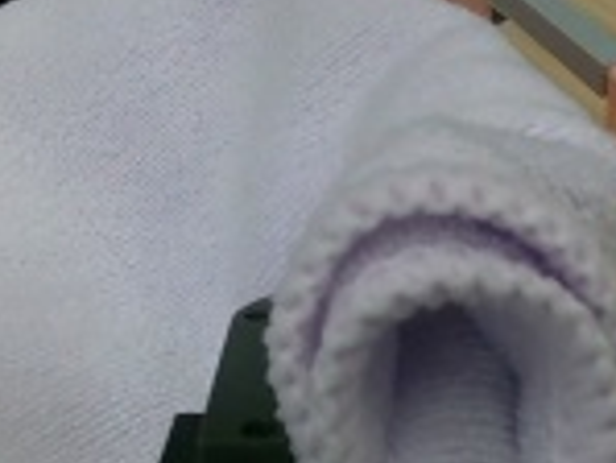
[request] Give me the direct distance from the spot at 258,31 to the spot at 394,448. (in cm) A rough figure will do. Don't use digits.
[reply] Ten centimetres
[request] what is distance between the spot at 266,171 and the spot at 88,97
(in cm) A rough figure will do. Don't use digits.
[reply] Four centimetres
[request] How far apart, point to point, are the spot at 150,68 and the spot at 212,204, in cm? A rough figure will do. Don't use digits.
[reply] Three centimetres
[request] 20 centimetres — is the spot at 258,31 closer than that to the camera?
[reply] Yes
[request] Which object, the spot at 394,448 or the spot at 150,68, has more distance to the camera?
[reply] The spot at 150,68
